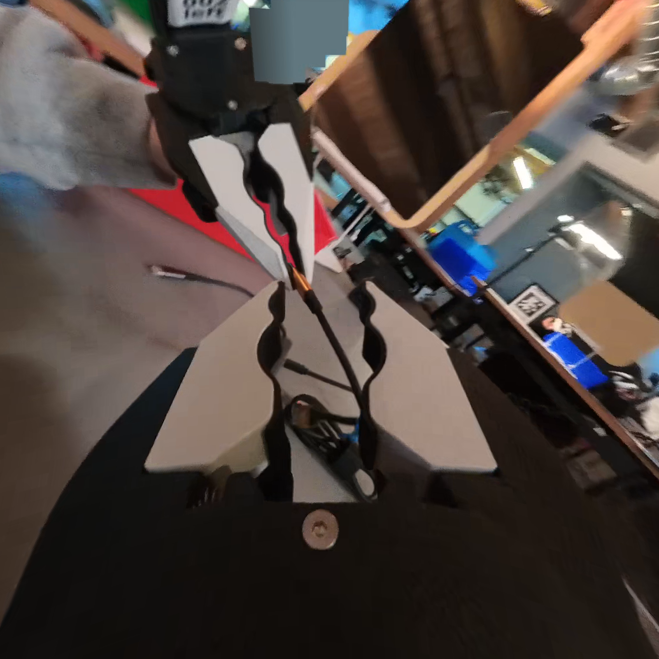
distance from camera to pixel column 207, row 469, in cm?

~6.4 cm

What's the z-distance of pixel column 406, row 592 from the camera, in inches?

~1.8 in

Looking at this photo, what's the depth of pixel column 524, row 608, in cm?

~4.5 cm

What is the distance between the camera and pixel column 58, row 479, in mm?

~158 mm

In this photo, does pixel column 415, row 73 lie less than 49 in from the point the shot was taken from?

yep

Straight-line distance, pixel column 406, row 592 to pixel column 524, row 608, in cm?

~1.6 cm

